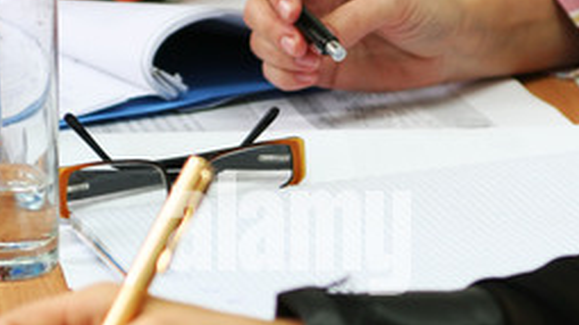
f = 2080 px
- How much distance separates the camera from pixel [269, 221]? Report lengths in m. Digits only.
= 1.10
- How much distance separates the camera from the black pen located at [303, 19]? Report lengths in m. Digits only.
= 1.31
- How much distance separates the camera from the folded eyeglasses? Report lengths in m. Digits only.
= 1.15
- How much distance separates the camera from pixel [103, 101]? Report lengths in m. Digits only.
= 1.29
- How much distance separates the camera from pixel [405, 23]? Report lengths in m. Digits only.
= 1.37
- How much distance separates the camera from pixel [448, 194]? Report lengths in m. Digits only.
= 1.13
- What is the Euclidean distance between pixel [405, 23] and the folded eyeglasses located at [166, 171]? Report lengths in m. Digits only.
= 0.29
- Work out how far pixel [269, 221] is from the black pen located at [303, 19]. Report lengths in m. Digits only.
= 0.25
